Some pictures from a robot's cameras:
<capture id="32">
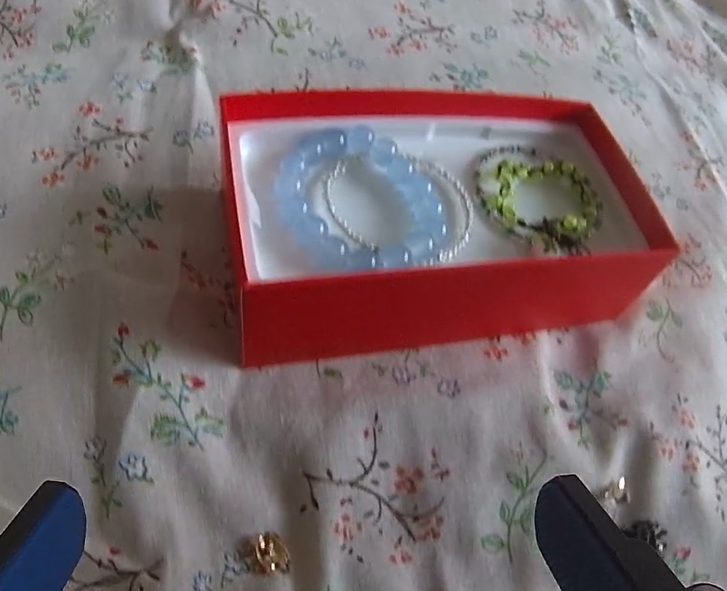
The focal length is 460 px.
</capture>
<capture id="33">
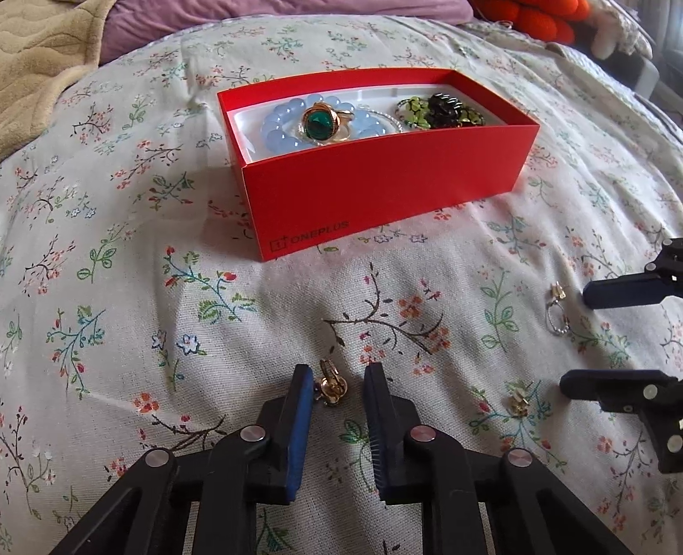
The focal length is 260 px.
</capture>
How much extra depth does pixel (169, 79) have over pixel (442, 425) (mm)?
128
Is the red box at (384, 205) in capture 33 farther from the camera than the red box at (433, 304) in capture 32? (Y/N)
N
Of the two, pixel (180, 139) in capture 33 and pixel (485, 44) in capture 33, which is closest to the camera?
pixel (180, 139) in capture 33
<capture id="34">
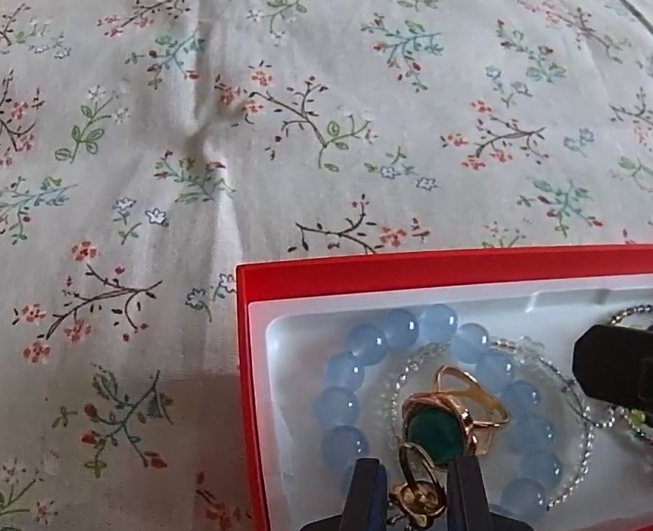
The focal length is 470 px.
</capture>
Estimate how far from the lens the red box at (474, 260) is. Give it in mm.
162
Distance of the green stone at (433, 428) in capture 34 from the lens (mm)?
130
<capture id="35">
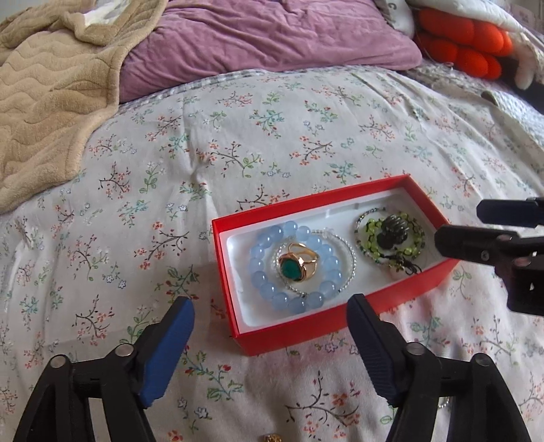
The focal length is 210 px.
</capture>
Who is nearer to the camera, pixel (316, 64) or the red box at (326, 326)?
red box at (326, 326)
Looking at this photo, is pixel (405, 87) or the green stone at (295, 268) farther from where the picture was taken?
pixel (405, 87)
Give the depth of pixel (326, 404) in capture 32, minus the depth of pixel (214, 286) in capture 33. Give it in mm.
68
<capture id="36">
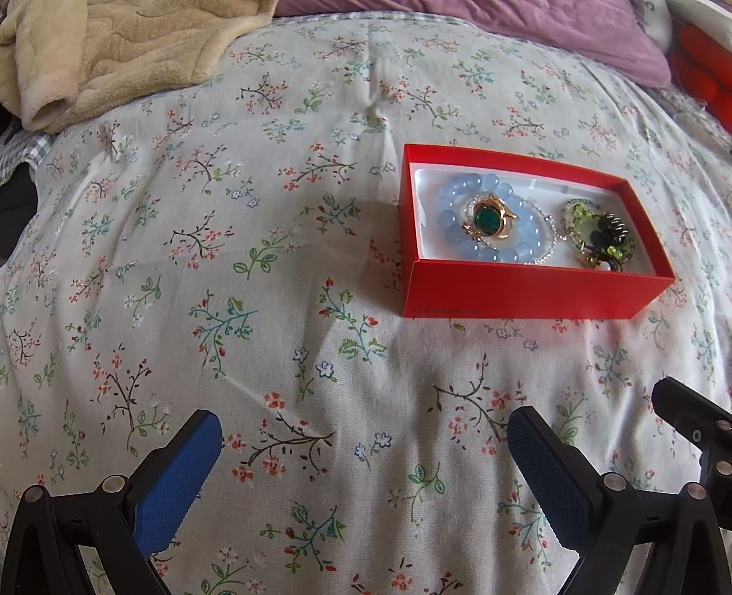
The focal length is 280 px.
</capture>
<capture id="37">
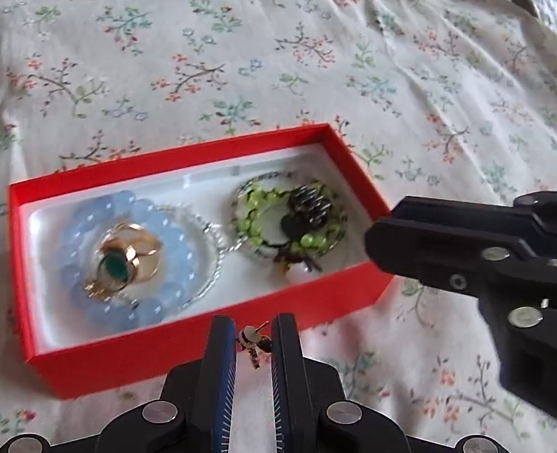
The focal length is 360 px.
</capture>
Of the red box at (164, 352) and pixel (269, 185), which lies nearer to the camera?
red box at (164, 352)
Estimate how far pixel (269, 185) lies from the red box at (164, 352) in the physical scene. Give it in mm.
106
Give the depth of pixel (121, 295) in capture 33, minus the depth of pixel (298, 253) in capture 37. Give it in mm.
-80
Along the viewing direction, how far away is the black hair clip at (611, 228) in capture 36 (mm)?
177
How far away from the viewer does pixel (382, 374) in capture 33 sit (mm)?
108
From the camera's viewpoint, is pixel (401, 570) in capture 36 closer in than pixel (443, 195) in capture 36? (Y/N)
Y
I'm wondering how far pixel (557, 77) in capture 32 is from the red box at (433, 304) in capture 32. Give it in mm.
233
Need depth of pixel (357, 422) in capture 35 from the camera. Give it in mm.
130
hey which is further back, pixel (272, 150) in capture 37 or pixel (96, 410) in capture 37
pixel (272, 150) in capture 37
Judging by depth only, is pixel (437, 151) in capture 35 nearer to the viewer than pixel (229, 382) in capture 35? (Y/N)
N
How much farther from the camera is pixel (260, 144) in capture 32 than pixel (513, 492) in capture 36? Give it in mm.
64
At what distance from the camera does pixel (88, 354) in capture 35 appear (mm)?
163
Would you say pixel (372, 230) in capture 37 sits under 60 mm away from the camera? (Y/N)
N
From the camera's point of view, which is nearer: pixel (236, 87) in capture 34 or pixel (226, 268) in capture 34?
pixel (226, 268) in capture 34
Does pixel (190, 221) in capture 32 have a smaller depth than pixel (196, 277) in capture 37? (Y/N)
N
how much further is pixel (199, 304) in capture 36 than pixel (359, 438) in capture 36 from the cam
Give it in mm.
32
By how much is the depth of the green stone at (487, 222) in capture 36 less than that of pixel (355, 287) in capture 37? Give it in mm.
30
